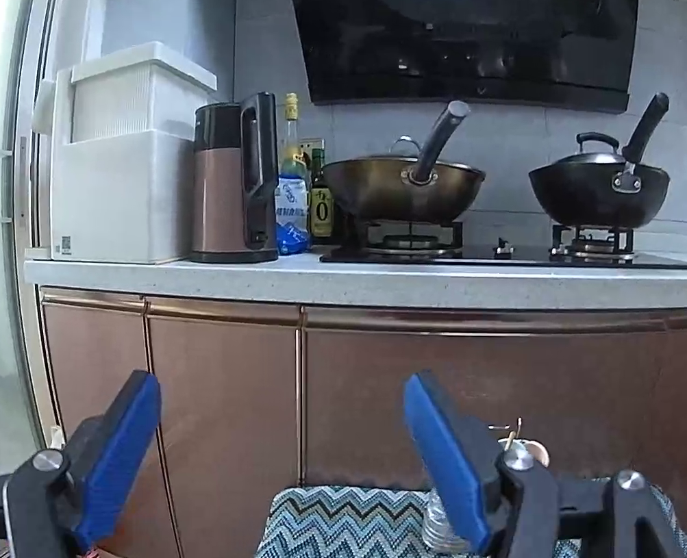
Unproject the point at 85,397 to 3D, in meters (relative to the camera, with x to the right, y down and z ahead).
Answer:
(-0.480, 0.233, 0.669)

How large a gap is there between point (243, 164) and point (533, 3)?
2.244 feet

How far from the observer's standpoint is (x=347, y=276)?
1.812 feet

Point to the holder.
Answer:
[441,525]

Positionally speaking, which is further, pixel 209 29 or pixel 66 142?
pixel 209 29

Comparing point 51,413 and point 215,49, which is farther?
point 215,49

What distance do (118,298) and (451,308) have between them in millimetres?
514

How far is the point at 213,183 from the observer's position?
61.6 centimetres

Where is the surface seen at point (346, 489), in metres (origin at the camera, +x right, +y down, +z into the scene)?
(0.014, 0.323, 0.590)

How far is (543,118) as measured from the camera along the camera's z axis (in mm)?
1001

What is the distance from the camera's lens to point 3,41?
637 millimetres

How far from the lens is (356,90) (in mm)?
1006

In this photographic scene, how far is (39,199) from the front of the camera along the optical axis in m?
0.778

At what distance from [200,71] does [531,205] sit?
87.4cm

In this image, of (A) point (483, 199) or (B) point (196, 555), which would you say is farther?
(A) point (483, 199)

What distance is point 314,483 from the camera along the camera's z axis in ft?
2.030

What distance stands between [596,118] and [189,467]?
4.260ft

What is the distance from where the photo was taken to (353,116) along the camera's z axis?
107.7cm
